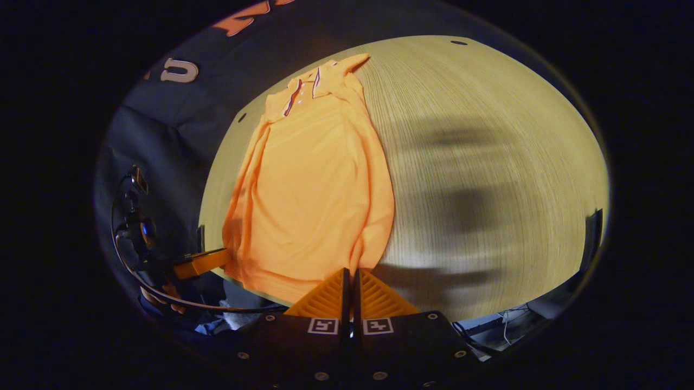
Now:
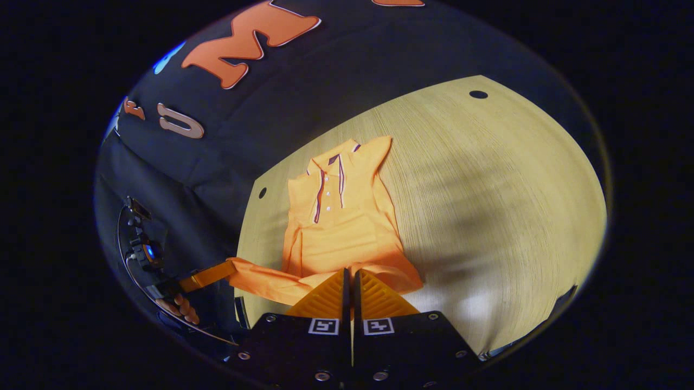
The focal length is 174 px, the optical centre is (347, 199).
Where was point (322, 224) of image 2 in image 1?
[292, 115]
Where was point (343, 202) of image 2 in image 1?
[314, 95]
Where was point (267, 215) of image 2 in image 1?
[243, 136]
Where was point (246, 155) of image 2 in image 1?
[232, 88]
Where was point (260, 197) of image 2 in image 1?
[239, 121]
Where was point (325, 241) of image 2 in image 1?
[290, 126]
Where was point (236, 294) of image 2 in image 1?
[199, 224]
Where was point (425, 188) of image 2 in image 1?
[393, 76]
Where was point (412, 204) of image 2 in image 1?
[379, 85]
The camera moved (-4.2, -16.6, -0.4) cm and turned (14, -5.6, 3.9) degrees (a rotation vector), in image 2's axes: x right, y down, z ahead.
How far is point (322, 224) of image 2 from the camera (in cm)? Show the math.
Same point in image 1: (292, 115)
Lens distortion: too large to triangulate
Depth by eye ≈ 35.7 cm
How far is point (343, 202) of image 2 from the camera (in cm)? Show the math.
Same point in image 1: (314, 95)
Lens distortion: too large to triangulate
Depth by eye ≈ 35.2 cm
